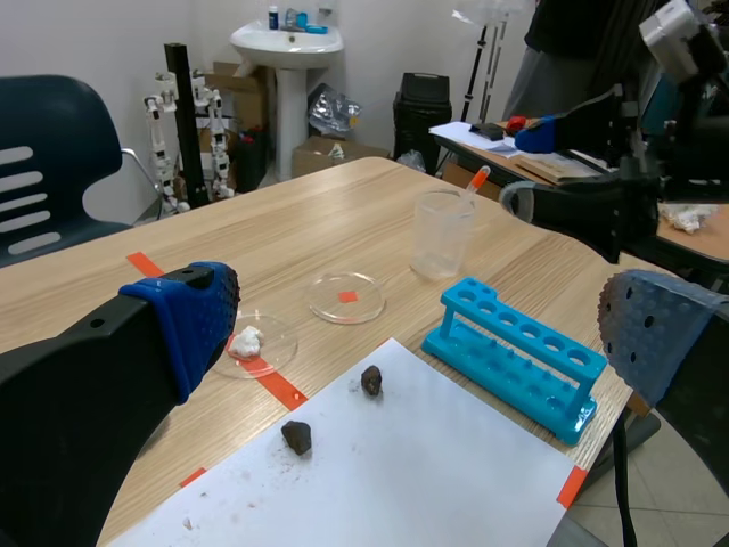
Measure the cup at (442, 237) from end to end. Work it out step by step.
Physical size ~ 11.2 cm
Edges: (439, 278), (446, 189)
Apparent size = sqrt((446 - 439)**2 + (278 - 189)**2) = 89 px
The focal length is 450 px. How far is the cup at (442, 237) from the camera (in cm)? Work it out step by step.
Depth = focal length * physical size / apparent size = 450 * 11.2 / 89 = 56.6 cm
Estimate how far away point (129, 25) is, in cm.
166.5
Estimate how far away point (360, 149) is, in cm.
252.5
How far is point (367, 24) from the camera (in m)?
2.326
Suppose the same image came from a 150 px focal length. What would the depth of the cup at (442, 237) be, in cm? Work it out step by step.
Depth = focal length * physical size / apparent size = 150 * 11.2 / 89 = 18.9 cm
